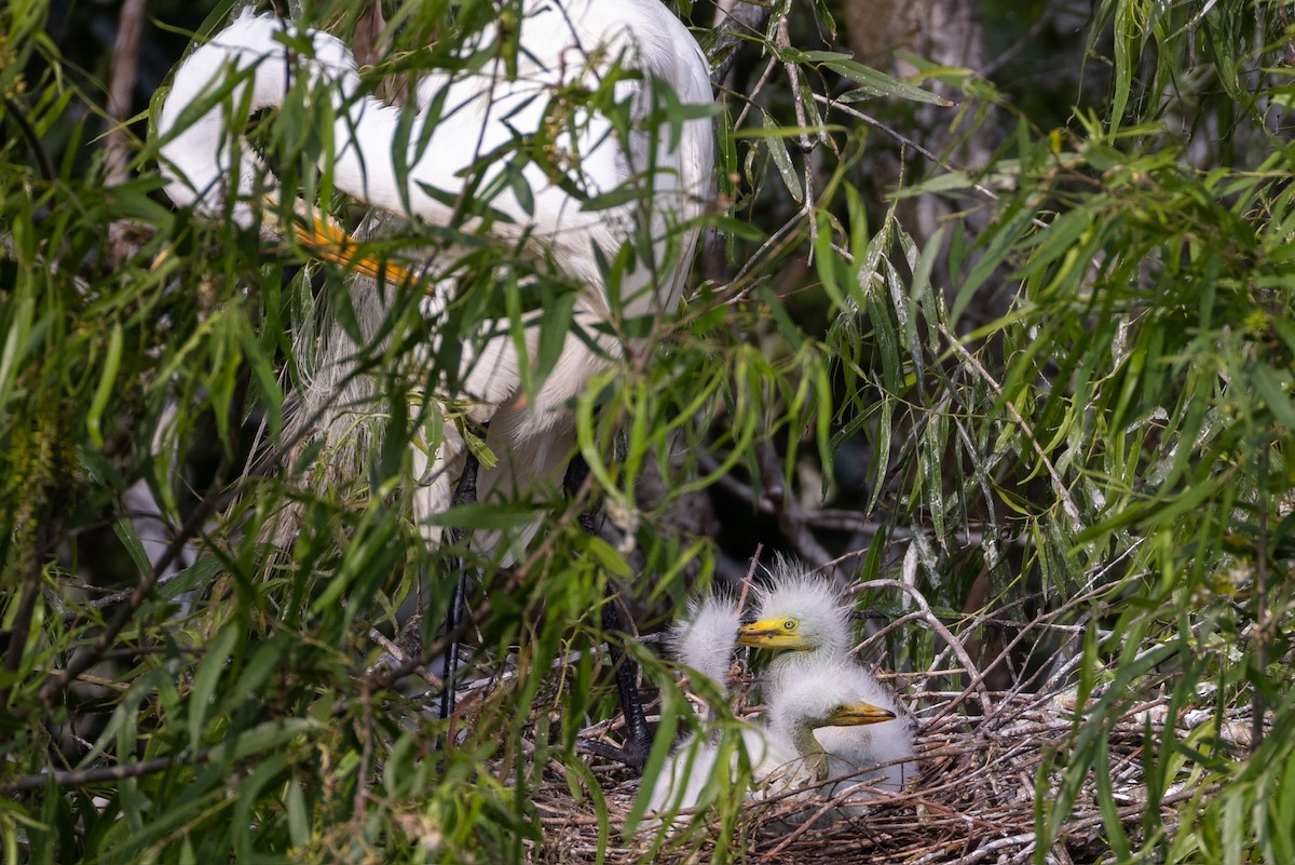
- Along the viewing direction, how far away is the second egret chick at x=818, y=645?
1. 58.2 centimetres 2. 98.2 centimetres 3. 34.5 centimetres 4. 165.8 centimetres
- 4.
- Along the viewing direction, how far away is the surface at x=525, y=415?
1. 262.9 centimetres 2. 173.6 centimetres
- 2.
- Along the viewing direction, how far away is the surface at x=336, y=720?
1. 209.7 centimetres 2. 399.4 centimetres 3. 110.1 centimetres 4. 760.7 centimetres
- 3.
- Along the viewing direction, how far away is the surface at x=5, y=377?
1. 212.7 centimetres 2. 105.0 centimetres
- 2.
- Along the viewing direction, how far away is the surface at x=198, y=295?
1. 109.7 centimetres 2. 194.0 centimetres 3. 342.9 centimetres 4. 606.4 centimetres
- 1.
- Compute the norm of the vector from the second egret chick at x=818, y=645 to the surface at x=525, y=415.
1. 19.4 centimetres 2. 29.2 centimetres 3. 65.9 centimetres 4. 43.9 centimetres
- 2.
